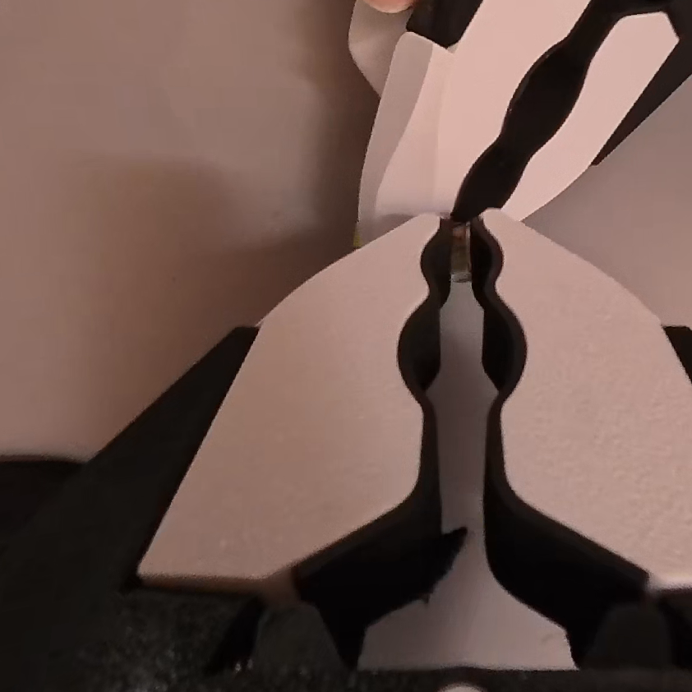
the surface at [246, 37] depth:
8.8 in.
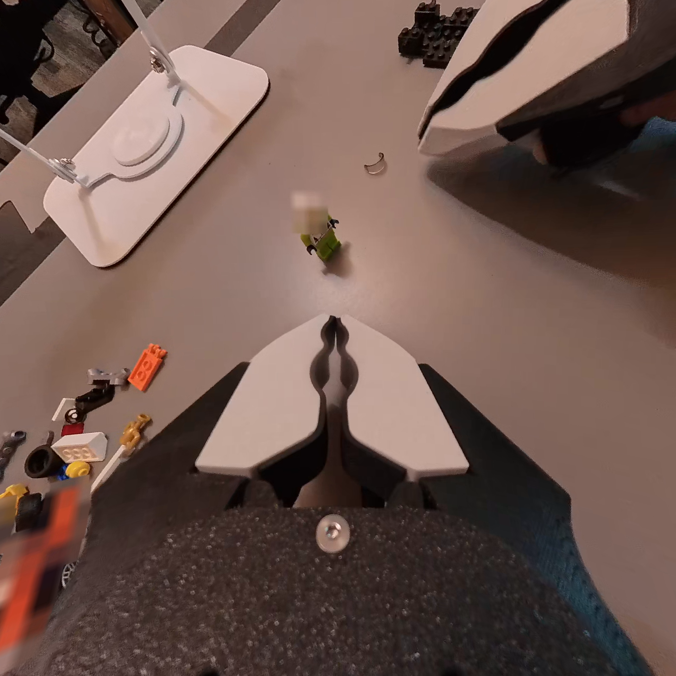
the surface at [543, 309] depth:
5.5 in.
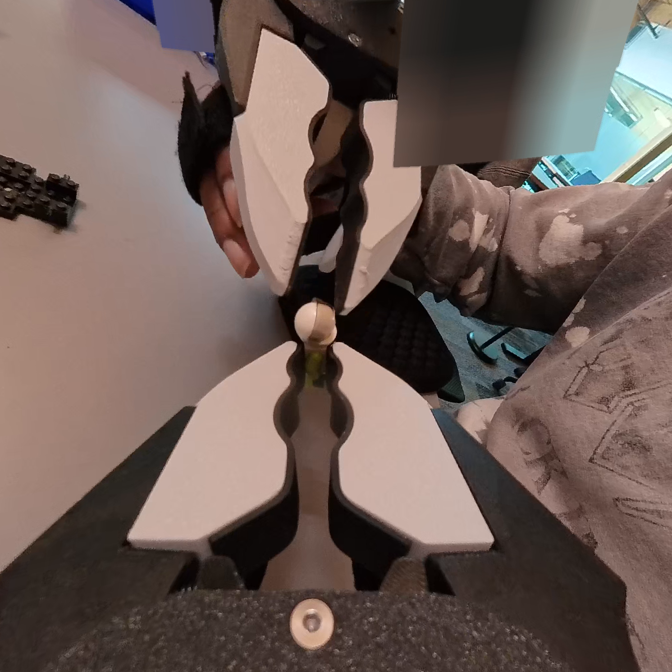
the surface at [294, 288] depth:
11.7 in.
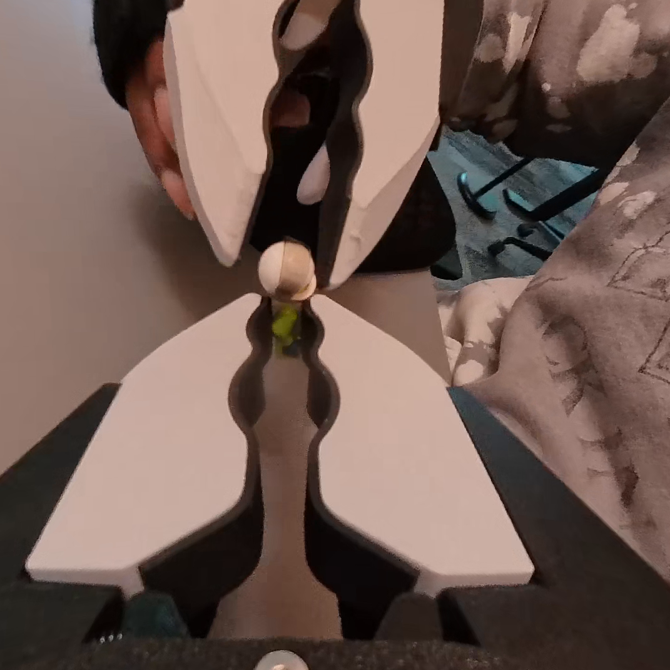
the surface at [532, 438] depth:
10.1 in.
